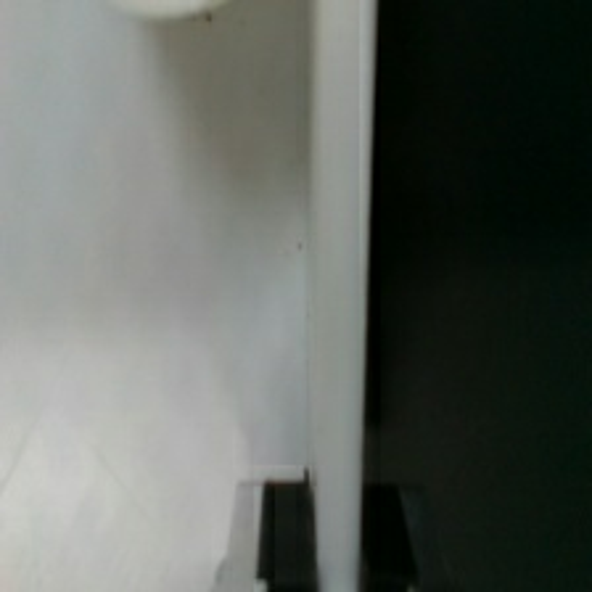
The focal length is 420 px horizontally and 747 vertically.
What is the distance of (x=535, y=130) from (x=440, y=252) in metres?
0.022

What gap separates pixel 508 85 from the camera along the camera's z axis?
82 millimetres

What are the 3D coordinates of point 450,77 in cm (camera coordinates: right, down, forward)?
(2.9, -2.3, 8.1)

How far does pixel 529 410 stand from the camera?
0.097 meters

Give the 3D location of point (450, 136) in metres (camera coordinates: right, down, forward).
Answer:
(0.030, -0.017, 0.083)

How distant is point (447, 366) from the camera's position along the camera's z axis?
9.4 centimetres

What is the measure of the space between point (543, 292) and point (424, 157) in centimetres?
3.2

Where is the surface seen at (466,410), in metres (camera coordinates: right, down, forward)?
(0.038, 0.015, 0.096)

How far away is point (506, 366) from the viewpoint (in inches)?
3.71

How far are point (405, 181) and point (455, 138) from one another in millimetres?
11

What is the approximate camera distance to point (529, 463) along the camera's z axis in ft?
0.328

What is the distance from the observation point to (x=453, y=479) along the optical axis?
0.329 feet

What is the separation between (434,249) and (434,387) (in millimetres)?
18

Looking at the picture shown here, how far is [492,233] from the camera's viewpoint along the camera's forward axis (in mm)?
88

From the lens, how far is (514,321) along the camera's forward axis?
0.092m

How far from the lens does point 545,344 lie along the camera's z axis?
9.4 centimetres

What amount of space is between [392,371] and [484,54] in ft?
0.140

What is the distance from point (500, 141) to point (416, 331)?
1.08 inches
